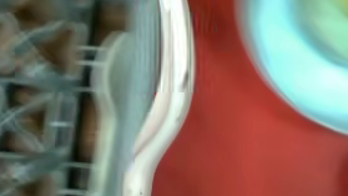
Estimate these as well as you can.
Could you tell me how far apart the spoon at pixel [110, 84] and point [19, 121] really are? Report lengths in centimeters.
7.1 centimeters.

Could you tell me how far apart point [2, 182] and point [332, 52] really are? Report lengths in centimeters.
25.1 centimeters.

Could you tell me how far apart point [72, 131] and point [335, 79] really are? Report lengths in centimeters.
19.5 centimeters.

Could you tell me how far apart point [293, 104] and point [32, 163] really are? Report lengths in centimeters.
18.7 centimeters.

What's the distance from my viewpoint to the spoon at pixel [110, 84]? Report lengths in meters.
0.264 meters.

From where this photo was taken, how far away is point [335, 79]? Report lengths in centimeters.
31.0 centimeters.

